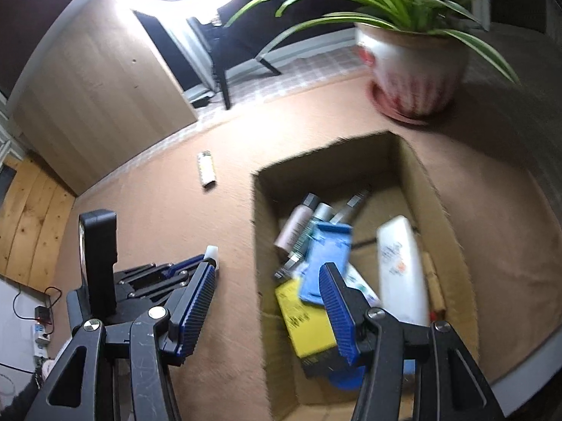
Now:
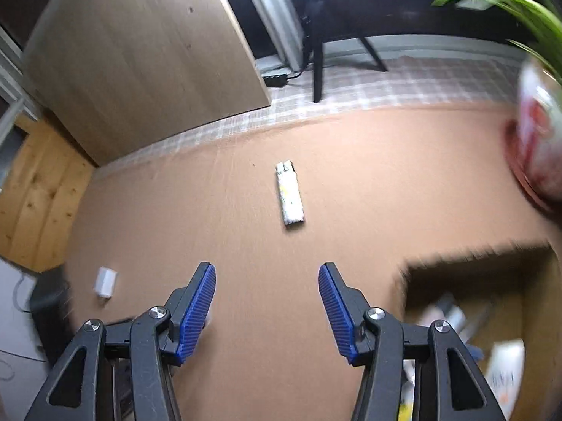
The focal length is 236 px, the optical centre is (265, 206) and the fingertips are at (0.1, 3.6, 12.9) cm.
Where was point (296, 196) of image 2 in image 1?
[210, 169]
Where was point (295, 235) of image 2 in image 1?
[210, 193]
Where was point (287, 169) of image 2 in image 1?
[204, 154]
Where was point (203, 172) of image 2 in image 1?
[154, 175]
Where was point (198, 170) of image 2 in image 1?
[151, 174]
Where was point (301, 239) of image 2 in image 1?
[213, 194]
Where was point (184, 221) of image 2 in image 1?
[143, 210]
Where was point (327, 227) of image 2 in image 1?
[230, 183]
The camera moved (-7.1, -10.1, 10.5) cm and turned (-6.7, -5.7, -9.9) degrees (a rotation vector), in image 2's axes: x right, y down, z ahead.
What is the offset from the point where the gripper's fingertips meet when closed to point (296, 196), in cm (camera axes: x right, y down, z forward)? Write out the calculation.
In image 1: (210, 169)
Lens distortion: small
Corrected for the turn = (210, 169) rotated by (6.7, 5.7, 9.9) degrees = (243, 134)
Parallax in y = 134 - 196 = -62 px
Pixels from centre = 134 - 206 = -72 px
Depth = (focal length * move down - pixels from centre * move ahead) / parallax = (236 * (-10.1) - (-72) * 10.5) / (-62) = (-2383.6 - (-756)) / (-62) = -1627.6 / (-62) = 26.3 cm
Right of the camera = (x - centre x) * depth / focal length = (296 - 265) * 26.3 / 236 = 3.5 cm
Down from the camera = (y - centre y) * depth / focal length = (196 - 206) * 26.3 / 236 = -1.1 cm
Offset = (right, down, depth) - fingertips = (3.5, -1.1, 26.3) - (0.1, 3.6, 12.9) = (3.4, -4.7, 13.4) cm
Would closing now pinch that exact spot? no
